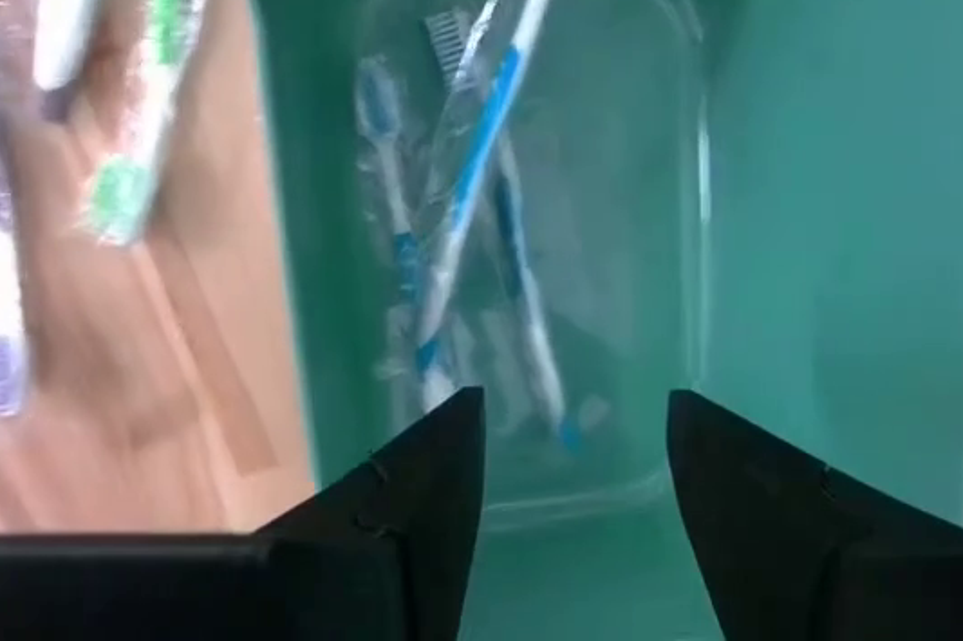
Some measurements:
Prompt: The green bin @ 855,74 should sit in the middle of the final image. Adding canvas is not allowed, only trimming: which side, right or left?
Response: Left

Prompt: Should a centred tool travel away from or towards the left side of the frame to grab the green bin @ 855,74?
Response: Away from

